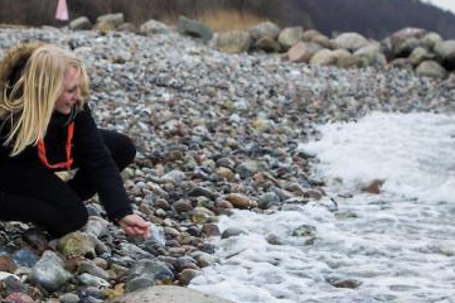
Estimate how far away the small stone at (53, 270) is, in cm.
474.6
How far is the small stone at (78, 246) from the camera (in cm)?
521.5
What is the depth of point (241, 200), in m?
7.11
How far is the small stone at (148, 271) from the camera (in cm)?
509.8
